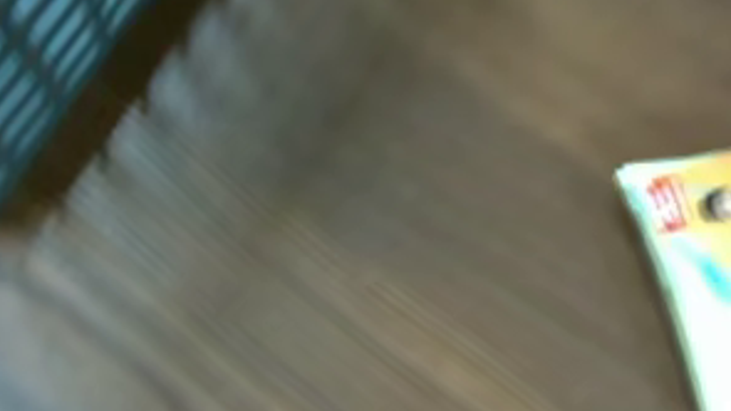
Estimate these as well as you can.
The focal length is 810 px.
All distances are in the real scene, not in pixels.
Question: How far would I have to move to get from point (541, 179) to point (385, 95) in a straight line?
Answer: 9.9 cm

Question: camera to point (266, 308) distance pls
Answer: 42.4 cm

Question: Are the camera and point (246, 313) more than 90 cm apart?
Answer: No

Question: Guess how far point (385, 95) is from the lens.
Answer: 45.3 cm

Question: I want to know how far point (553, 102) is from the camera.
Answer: 46.0 cm

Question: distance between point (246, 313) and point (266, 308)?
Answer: 1.0 cm

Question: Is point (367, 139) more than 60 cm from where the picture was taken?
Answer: No

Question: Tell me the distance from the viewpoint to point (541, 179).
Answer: 45.0 cm

